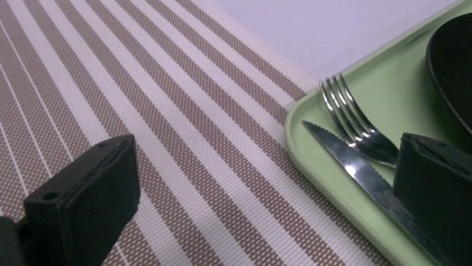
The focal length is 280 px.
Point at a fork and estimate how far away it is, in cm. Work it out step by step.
Position in the image: (366, 139)
Edges: (324, 82), (386, 165)
Size in the image = √((386 - 324)² + (165 - 82)²) = 104 px
Physical size ≈ 6.4 cm
Depth = focal length × physical size / size in the image = 280 × 6.4 / 104 = 17.2 cm
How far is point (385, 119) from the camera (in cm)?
18.6
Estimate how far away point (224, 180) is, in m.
0.16
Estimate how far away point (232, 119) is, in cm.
18.4
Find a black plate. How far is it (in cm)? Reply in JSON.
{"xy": [470, 47], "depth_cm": 21.3}
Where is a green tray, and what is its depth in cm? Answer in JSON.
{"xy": [387, 80], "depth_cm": 20.8}
